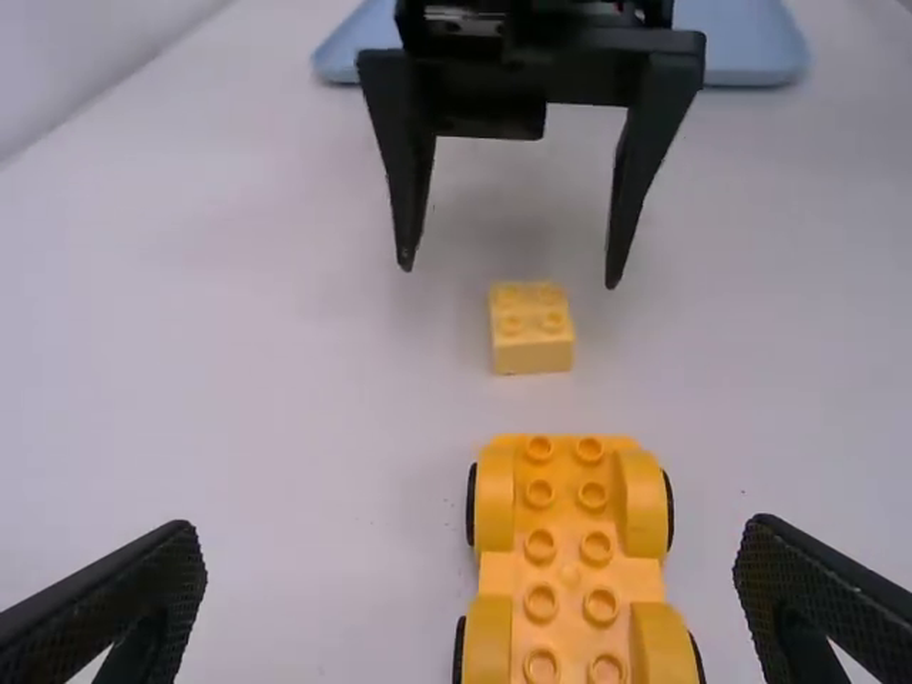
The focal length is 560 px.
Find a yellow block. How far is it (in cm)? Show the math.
Position in the image: (530, 331)
Opposite edges: (491, 329), (573, 325)
Size in the image = √((573 - 491)² + (329 - 325)²) = 82 px
True size ≈ 3.4 cm
Distance = focal length × true size / size in the image = 560 × 3.4 / 82 = 23.2 cm
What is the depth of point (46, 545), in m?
0.195
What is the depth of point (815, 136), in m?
0.346
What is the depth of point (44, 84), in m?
0.434
